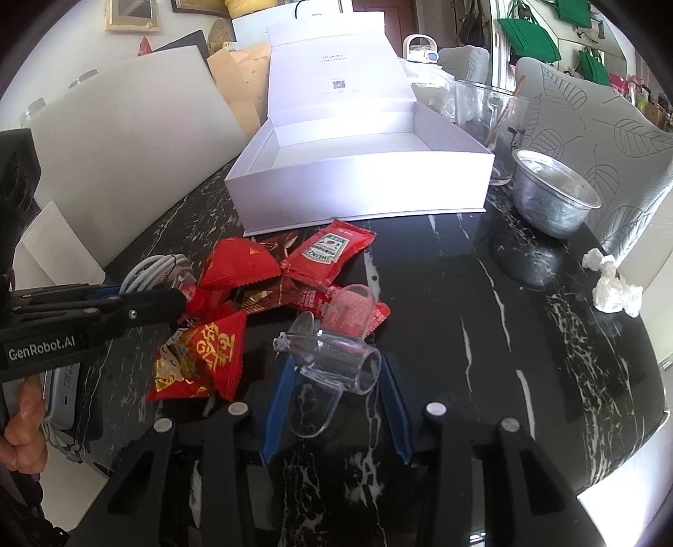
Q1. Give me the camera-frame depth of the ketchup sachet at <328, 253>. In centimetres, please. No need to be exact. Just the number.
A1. 17

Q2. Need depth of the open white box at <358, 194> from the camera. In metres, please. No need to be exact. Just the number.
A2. 0.19

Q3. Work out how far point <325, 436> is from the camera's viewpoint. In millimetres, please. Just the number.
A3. 115

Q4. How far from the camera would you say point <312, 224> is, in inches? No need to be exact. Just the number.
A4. 8

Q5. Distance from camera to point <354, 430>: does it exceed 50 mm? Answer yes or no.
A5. Yes

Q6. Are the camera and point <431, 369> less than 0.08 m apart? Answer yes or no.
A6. No

